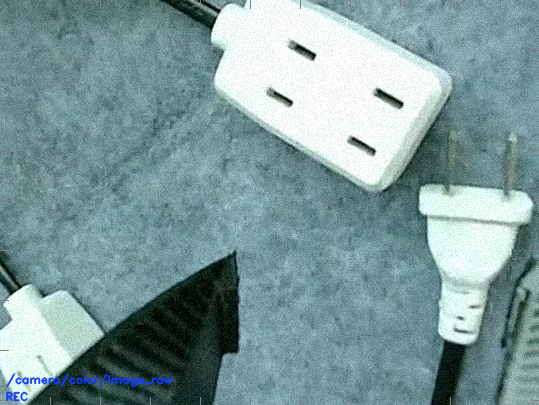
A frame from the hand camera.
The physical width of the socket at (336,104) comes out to 3.1 centimeters.
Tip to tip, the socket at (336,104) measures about 5.7 centimeters.
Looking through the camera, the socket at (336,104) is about 13.7 centimeters away.
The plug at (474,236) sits 14.3 centimeters from the camera.
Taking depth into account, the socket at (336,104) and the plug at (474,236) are 4.5 centimeters apart.
